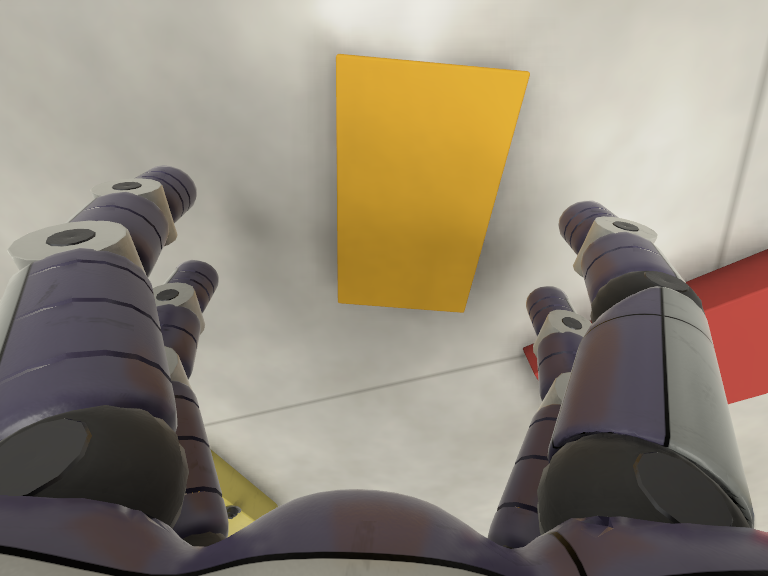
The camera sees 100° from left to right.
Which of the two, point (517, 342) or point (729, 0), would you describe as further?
point (517, 342)

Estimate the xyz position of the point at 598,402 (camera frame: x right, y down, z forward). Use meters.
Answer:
(0.044, 0.024, 0.066)

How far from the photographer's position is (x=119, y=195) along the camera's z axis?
129 millimetres

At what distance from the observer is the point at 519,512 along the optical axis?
10.1 cm

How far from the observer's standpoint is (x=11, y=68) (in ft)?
0.744

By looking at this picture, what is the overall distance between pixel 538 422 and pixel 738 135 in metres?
0.282

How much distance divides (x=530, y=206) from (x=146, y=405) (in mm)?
287

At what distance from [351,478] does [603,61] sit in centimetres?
61.7

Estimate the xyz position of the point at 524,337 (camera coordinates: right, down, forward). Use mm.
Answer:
(157, 55, 356)

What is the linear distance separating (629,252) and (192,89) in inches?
11.33

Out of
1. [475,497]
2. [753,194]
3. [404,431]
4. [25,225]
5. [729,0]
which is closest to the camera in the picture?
[729,0]

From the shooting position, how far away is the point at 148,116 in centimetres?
24.2

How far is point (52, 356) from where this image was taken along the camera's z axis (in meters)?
0.060

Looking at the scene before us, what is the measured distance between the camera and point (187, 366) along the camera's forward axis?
5.87 inches

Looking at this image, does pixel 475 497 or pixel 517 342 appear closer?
pixel 517 342

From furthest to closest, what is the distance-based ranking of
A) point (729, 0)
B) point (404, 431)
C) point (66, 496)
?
point (404, 431) → point (729, 0) → point (66, 496)

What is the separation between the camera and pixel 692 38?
207 millimetres

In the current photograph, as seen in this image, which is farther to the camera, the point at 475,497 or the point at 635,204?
the point at 475,497

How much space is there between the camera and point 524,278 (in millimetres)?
313

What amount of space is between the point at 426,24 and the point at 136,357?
0.805ft

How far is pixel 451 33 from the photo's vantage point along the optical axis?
0.687ft

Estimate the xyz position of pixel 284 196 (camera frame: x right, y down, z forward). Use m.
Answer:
(-0.085, -0.078, 0.274)

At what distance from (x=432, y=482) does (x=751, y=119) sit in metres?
0.584
